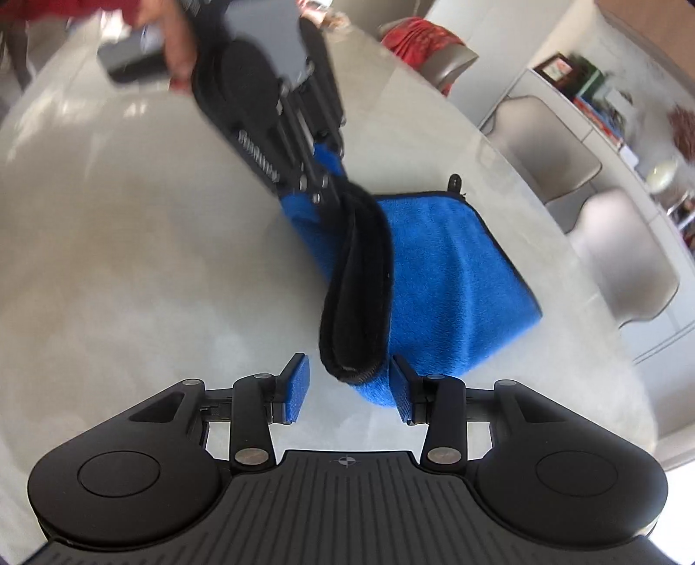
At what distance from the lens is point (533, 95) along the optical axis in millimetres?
1077

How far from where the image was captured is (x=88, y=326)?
0.165 metres

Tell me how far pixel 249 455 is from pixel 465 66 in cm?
130.6

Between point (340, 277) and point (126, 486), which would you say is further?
point (340, 277)

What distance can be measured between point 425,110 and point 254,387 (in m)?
0.646

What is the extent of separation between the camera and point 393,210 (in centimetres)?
32.1

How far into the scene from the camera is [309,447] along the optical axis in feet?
0.609

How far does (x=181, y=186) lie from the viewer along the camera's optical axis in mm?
255

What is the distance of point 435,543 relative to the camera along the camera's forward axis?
36mm

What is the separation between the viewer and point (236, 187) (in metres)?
0.278

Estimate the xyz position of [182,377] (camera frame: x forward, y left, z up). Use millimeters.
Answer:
(178, 102, -58)

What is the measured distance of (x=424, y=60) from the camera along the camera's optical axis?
3.493ft

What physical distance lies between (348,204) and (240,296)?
0.328 ft

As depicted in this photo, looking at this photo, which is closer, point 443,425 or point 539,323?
point 443,425

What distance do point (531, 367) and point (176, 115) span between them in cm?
48.5

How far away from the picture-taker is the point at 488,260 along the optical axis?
330 millimetres

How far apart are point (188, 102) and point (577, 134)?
52.77 inches

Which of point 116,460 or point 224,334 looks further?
point 224,334

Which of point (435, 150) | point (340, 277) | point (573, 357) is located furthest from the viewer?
point (435, 150)

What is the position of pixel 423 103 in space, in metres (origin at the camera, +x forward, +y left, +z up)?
(0.603, -0.159, 0.378)

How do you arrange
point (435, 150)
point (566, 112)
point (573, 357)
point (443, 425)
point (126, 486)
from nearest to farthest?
1. point (126, 486)
2. point (443, 425)
3. point (573, 357)
4. point (435, 150)
5. point (566, 112)

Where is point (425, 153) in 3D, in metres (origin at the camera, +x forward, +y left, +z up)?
(0.461, -0.118, 0.197)

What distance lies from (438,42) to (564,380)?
1276mm
